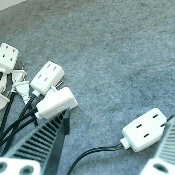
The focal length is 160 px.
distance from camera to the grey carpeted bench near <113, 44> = 30.9 cm
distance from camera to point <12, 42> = 34.4 cm
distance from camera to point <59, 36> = 33.0 cm
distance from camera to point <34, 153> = 8.6 cm
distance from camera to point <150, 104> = 23.5 cm
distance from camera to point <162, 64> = 27.1 cm
